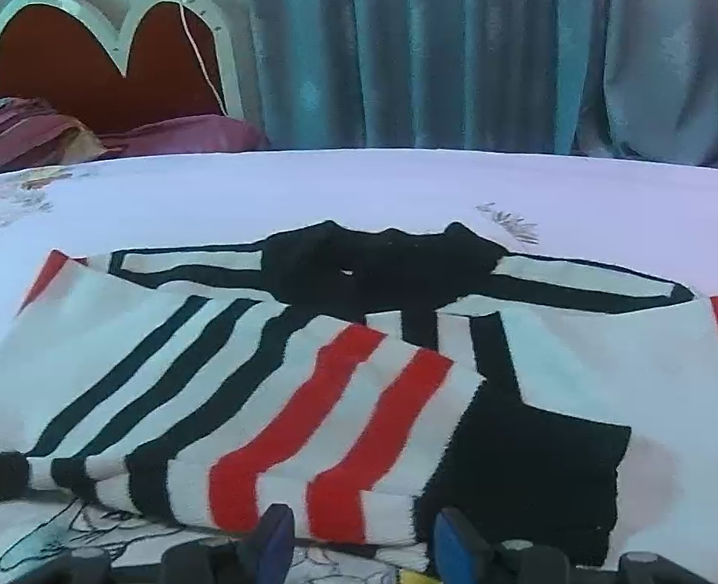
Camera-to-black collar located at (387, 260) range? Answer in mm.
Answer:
Approx. 362 mm
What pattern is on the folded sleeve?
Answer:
It has black and red stripes on a white background.
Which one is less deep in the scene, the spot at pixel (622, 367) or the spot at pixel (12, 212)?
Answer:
The spot at pixel (622, 367)
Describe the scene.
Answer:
A knitted white garment with black and red stripes lies on a pale bed, with one sleeve folded across its front. Behind it are a brown headboard with a light, curved border, some reddish-purple fabric and blue-green curtains. Dark gripper fingers are visible at the bottom edge.
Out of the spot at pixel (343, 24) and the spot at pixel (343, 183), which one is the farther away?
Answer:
The spot at pixel (343, 24)
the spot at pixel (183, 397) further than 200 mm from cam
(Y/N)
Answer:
Y
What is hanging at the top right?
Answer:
It is a blue-green curtain.
